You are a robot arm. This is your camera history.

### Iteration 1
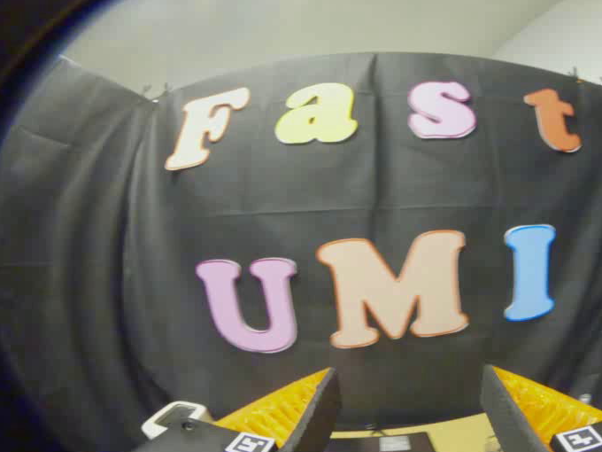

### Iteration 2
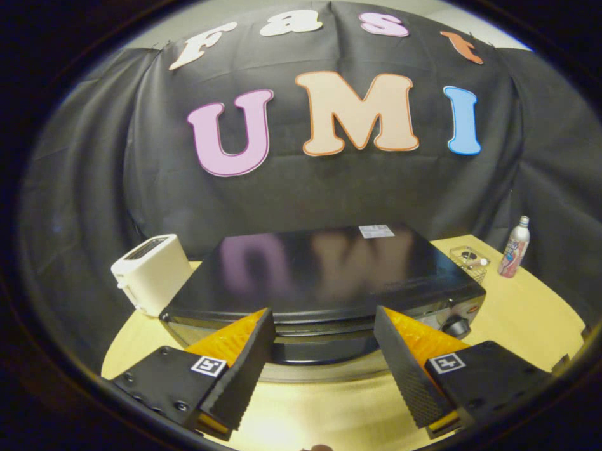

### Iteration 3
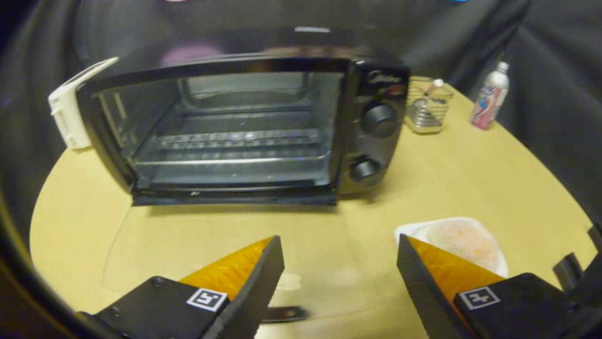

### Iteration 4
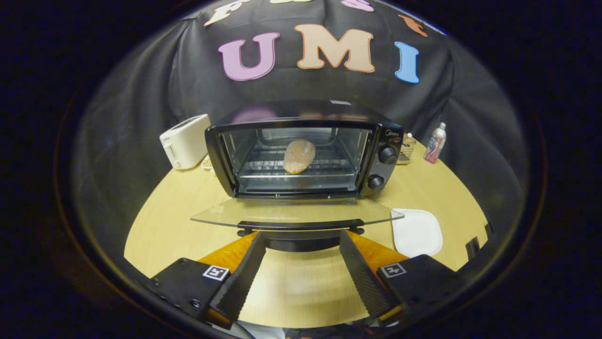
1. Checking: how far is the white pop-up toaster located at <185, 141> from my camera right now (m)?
About 0.37 m.
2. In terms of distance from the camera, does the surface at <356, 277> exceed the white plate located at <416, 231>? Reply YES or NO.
NO.
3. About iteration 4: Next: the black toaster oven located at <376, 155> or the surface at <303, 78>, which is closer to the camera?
The black toaster oven located at <376, 155>.
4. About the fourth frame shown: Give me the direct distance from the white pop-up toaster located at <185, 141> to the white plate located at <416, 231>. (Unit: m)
About 0.67 m.
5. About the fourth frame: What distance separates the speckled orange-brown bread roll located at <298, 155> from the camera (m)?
About 0.27 m.
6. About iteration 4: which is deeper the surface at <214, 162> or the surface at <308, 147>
The surface at <308, 147>.
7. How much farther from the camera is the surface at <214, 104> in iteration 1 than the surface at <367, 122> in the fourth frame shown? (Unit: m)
0.74 m.
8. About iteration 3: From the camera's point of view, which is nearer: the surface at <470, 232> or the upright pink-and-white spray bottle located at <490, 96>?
The surface at <470, 232>.
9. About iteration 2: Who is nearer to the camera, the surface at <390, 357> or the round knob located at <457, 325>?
The surface at <390, 357>.
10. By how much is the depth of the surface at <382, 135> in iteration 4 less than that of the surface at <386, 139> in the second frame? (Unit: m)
0.31 m.
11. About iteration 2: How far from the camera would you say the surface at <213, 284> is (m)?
About 0.21 m.
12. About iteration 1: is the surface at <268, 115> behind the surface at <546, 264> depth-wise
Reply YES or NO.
YES.
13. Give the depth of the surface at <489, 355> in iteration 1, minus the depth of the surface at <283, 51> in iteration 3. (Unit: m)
0.40 m.
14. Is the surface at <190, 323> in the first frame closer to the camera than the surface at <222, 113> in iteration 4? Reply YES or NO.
NO.
